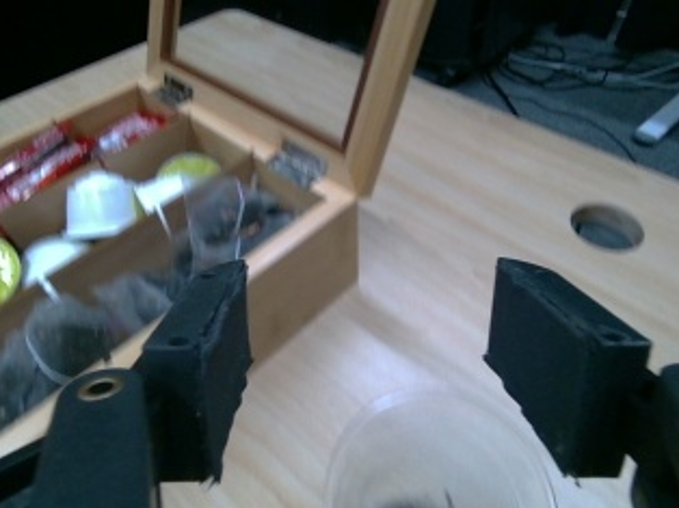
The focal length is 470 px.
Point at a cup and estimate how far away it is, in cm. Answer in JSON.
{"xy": [102, 210], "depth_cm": 27.4}
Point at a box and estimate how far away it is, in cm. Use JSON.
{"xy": [305, 154], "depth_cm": 28.2}
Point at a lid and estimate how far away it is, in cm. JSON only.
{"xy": [303, 111], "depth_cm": 29.3}
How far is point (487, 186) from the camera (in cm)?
37.5
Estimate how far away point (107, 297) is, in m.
0.231
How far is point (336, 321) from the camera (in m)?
0.298
